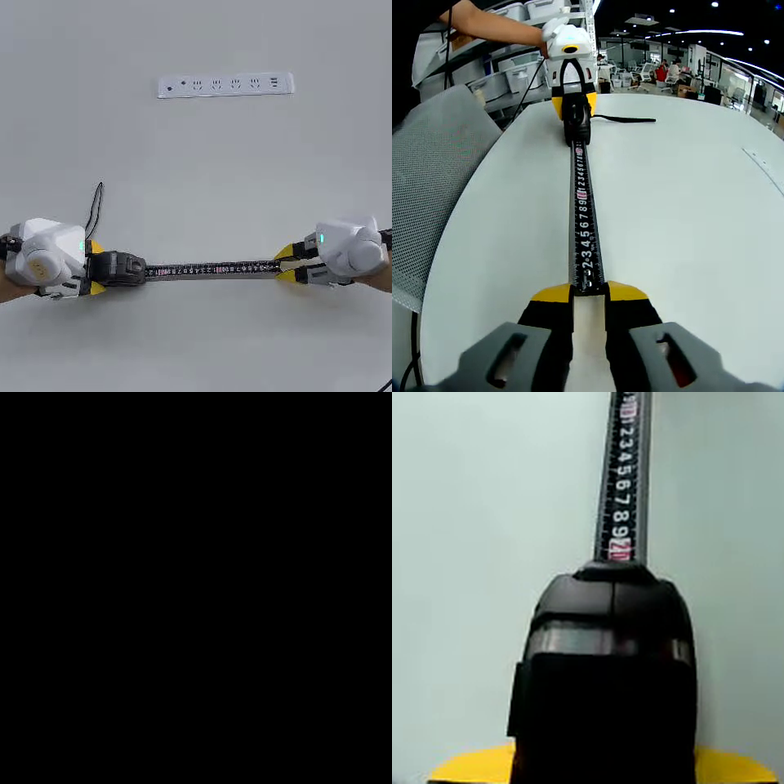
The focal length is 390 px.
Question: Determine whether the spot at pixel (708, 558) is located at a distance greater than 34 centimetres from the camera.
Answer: No

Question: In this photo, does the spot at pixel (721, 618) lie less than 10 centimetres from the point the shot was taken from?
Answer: No

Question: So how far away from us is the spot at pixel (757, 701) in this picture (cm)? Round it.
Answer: 16

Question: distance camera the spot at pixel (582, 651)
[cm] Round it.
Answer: 8

